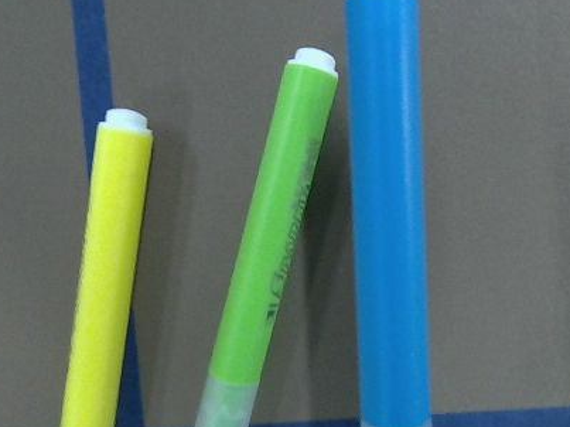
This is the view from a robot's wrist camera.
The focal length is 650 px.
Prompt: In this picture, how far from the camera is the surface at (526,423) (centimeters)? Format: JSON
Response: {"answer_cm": 19}

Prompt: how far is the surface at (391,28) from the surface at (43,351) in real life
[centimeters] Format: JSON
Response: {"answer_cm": 15}

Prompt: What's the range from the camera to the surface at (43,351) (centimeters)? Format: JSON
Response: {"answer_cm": 21}

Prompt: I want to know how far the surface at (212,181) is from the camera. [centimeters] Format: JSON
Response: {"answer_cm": 20}

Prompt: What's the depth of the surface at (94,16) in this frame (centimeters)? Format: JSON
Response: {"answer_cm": 21}

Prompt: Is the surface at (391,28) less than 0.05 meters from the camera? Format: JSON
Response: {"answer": false}

